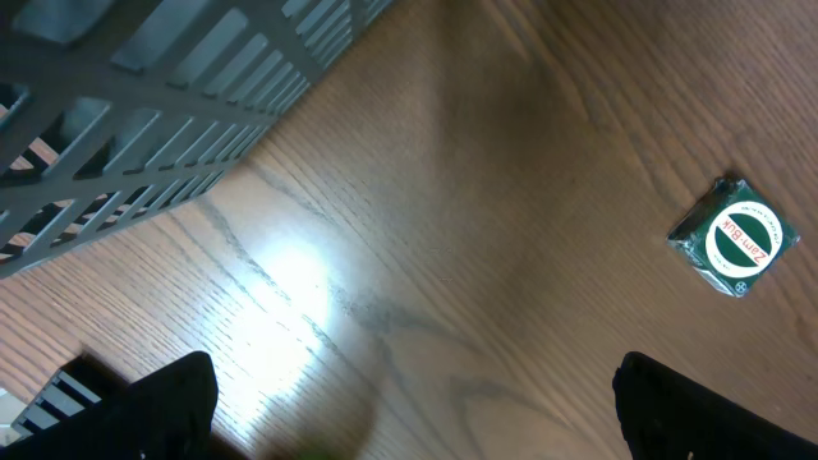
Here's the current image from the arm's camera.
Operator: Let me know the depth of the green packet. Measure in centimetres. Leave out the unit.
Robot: 30.1
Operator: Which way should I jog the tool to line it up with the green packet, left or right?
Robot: right
